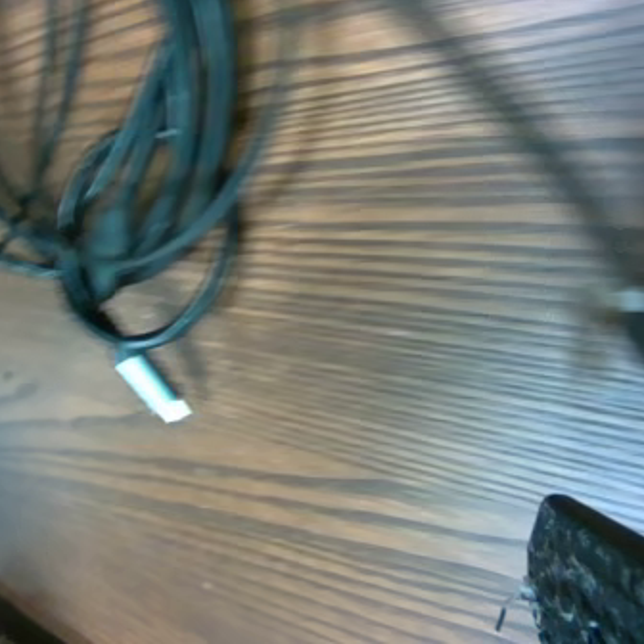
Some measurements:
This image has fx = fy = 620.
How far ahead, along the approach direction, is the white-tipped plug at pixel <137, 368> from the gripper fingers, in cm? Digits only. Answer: 10.8
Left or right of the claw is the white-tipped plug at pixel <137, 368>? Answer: left
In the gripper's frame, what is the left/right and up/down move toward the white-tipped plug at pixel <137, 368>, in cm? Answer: 3.3 to the left, 3.8 down
